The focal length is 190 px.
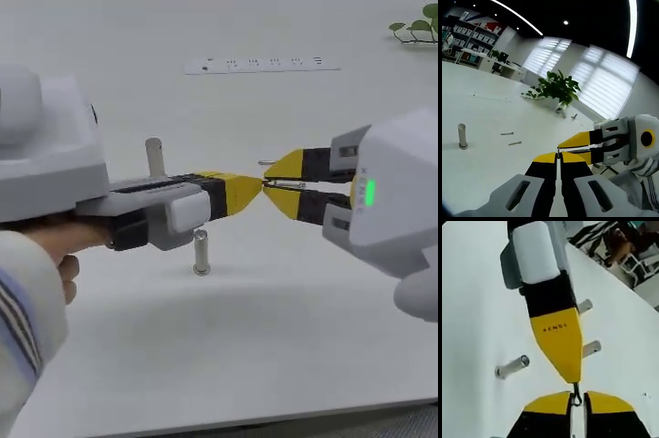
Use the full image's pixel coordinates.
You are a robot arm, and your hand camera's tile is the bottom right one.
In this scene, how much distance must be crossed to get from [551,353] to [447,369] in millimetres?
162

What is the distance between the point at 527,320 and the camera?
0.33 metres

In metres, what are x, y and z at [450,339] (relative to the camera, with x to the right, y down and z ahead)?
(-0.128, 0.016, 0.224)

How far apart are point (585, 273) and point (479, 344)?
41.5cm

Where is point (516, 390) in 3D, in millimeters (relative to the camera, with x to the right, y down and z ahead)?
(-48, 85, 258)

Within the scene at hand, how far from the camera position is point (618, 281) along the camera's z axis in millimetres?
751

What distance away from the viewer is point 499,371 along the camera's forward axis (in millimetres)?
249

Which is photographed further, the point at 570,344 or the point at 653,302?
the point at 653,302

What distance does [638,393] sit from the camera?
471 mm

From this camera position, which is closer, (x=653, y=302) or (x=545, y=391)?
(x=545, y=391)

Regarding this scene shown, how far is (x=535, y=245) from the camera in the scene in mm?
92

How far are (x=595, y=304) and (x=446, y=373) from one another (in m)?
0.42

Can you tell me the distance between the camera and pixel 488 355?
252 mm

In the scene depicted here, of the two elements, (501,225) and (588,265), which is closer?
(501,225)

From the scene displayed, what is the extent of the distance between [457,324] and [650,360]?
0.63m

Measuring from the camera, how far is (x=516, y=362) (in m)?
0.22

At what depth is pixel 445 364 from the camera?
206 millimetres
